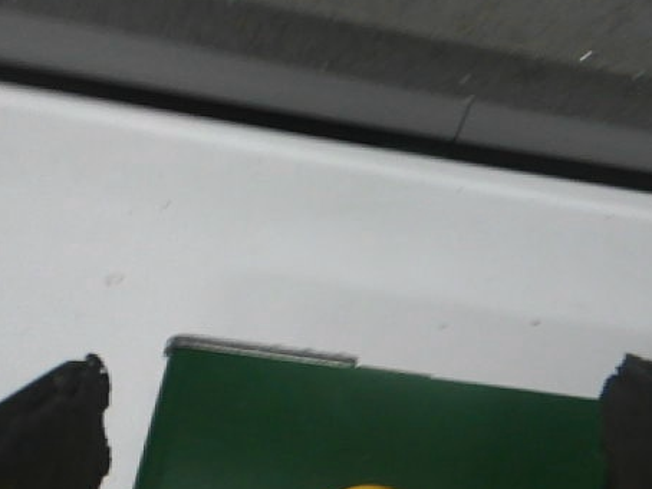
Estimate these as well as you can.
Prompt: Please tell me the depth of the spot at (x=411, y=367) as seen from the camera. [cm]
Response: 36.9 cm.

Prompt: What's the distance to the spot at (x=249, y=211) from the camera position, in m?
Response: 0.413 m.

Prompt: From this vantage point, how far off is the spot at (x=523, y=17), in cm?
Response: 37.6 cm.

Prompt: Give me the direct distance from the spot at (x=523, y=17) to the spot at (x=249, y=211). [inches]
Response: 7.3 in.

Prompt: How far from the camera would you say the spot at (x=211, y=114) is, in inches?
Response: 17.7 in.

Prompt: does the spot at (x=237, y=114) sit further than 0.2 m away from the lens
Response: Yep.

